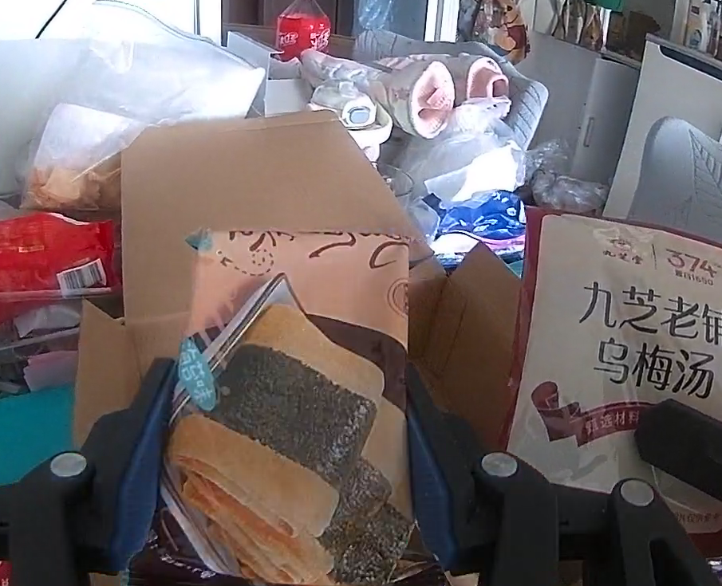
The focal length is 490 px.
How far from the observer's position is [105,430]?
0.273ft

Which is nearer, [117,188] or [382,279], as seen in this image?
[382,279]

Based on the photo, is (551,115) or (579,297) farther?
(551,115)

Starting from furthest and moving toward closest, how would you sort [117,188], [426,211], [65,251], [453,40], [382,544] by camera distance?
[453,40] → [426,211] → [117,188] → [65,251] → [382,544]

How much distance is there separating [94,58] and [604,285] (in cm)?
40.2

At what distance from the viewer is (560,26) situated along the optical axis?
204.3cm

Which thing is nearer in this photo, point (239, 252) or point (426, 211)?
point (239, 252)

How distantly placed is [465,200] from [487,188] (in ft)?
0.12

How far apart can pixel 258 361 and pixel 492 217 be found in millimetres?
483

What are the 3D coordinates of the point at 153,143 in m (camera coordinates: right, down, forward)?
(-0.195, -0.141, 0.419)

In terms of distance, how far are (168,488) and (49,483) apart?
0.088ft

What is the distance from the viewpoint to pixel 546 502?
0.07 meters

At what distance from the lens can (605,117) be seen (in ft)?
5.85

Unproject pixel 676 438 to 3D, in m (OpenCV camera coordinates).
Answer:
(0.087, 0.041, 0.109)

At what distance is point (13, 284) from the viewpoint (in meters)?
0.32

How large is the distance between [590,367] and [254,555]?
3.79 inches

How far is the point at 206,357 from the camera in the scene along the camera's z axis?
104mm

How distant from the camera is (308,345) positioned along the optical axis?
10.8 cm

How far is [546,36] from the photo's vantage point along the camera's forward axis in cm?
199.2

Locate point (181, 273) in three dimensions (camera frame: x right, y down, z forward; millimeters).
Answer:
(-120, -12, 314)

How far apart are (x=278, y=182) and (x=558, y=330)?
0.32m

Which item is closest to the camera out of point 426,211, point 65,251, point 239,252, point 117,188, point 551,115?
point 239,252

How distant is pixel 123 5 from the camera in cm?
30.2
